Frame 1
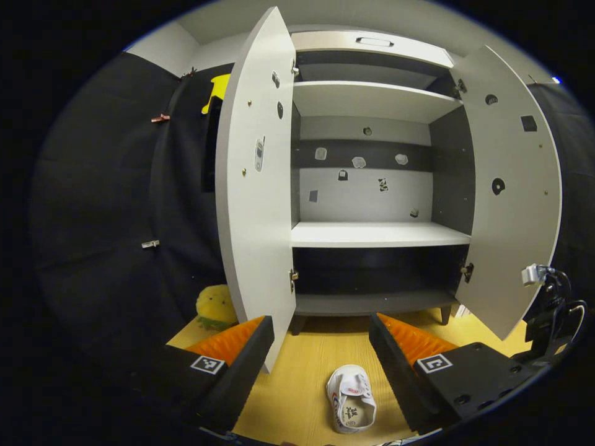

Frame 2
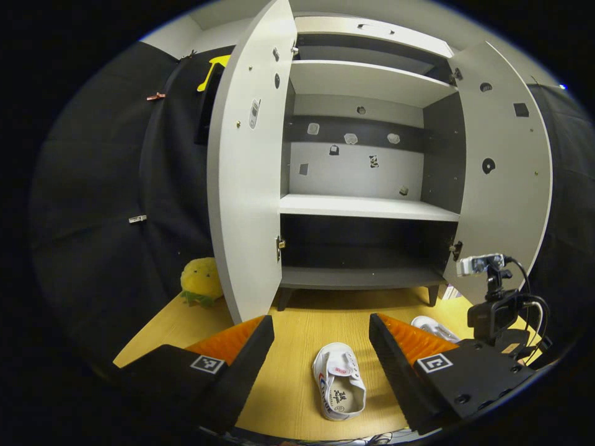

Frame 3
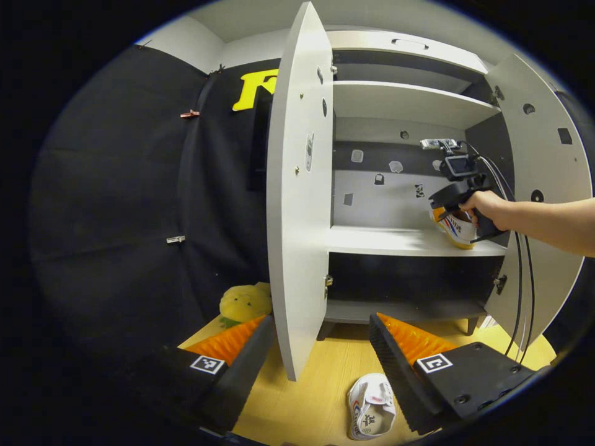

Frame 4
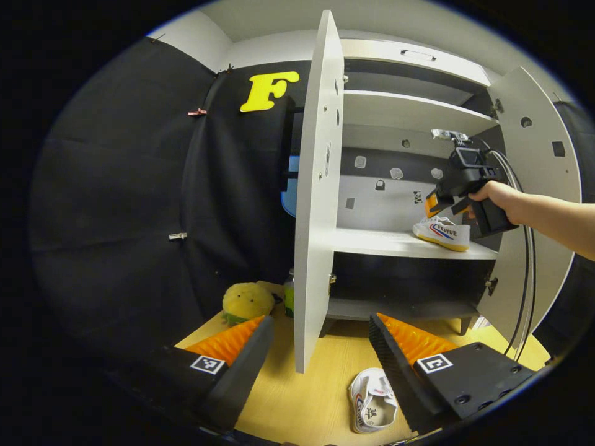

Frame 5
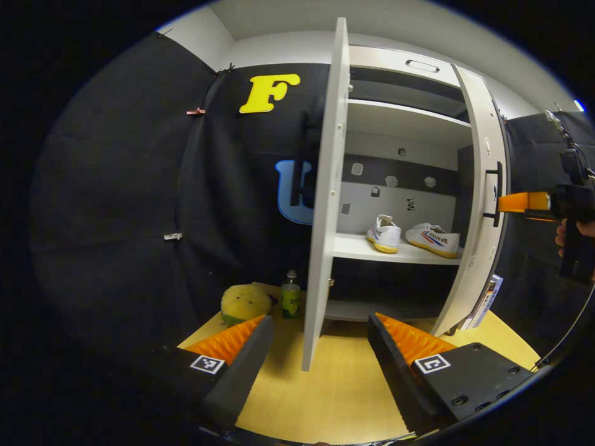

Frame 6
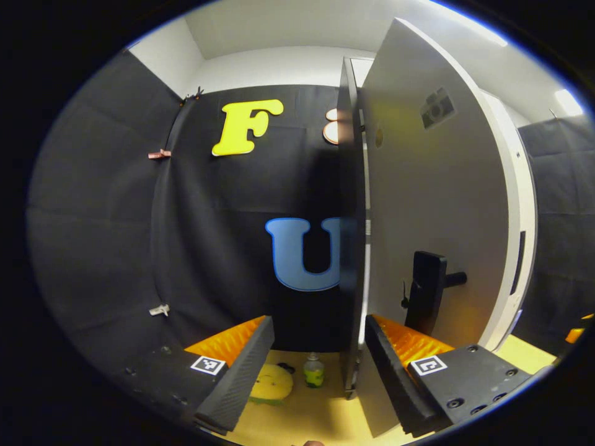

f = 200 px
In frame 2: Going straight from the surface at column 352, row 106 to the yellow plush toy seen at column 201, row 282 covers 80.9 cm.
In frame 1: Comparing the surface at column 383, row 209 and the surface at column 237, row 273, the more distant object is the surface at column 383, row 209.
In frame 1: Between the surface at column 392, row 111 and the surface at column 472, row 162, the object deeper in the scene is the surface at column 392, row 111.
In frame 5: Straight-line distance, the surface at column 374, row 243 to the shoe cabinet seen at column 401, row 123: 44.3 cm.
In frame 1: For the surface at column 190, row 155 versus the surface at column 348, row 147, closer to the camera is the surface at column 348, row 147.
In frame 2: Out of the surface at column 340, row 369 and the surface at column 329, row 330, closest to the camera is the surface at column 340, row 369.
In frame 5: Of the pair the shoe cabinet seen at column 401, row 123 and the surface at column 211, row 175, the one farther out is the surface at column 211, row 175.
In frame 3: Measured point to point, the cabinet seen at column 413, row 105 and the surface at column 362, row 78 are 24.7 cm apart.
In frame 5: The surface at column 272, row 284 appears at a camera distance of 88.4 cm.
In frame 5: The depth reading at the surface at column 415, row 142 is 60.6 cm.
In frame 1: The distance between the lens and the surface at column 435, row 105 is 37.6 cm.
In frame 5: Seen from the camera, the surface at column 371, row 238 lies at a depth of 55.2 cm.
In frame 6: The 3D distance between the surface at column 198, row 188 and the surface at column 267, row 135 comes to 35.2 cm.
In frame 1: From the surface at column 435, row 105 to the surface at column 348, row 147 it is 34.3 cm.
